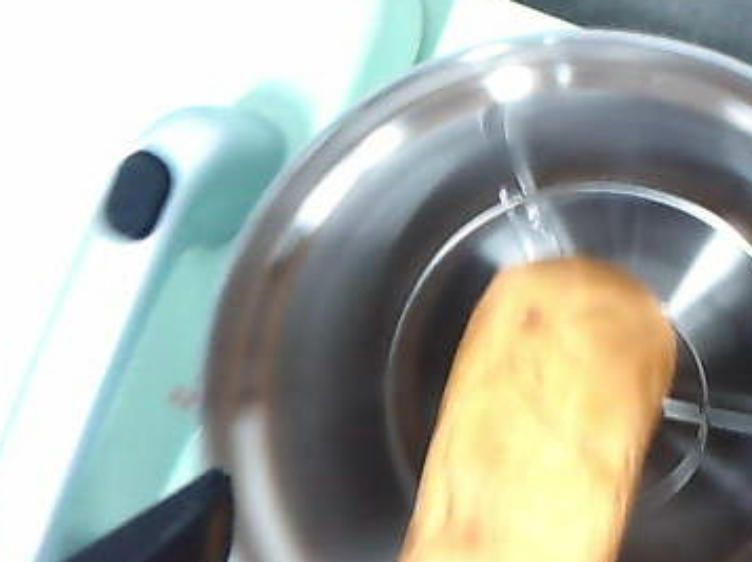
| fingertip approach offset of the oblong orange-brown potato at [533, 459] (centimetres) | 6 |
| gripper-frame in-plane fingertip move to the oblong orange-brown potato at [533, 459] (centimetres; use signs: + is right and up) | [1, -3] |
